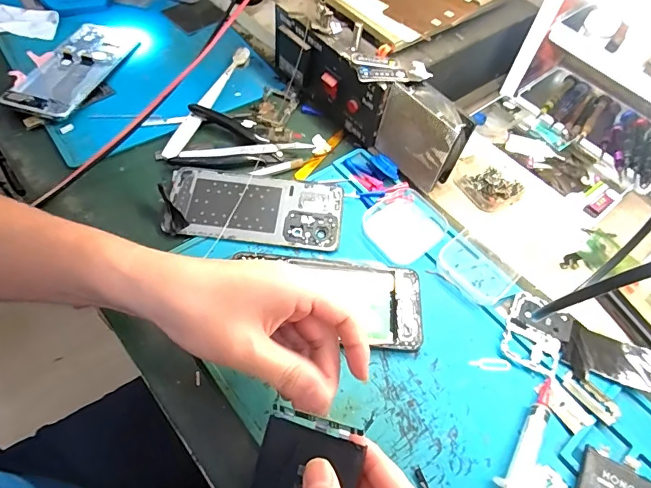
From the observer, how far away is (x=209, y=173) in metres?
0.42

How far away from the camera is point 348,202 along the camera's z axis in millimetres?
419

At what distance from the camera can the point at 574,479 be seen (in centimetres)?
30.0

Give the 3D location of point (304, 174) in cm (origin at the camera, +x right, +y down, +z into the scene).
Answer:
(-2.1, -7.1, 44.2)

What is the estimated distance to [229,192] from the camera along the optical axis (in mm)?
408

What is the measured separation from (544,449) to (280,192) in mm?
296

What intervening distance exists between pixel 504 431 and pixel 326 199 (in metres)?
0.24

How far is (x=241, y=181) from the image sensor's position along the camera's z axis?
0.41 m

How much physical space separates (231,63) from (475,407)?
437 millimetres

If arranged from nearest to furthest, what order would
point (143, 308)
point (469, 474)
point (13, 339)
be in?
point (143, 308) → point (469, 474) → point (13, 339)

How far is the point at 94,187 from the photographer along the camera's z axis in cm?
41.1

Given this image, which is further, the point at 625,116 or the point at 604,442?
the point at 625,116

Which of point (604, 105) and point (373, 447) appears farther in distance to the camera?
point (604, 105)

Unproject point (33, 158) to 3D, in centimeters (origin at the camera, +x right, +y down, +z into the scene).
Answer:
(-28.5, -8.4, 42.3)

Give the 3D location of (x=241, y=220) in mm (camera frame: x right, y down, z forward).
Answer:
(-76, -21, 394)

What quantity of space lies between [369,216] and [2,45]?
0.49 metres

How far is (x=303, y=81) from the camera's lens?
472 mm

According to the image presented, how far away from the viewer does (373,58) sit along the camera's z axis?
1.346 feet

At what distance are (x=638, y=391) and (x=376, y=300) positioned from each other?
0.21 metres

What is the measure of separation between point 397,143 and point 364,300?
17.0 cm

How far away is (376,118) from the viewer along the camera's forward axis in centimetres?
42.9

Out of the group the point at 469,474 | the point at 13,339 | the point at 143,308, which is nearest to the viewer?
the point at 143,308
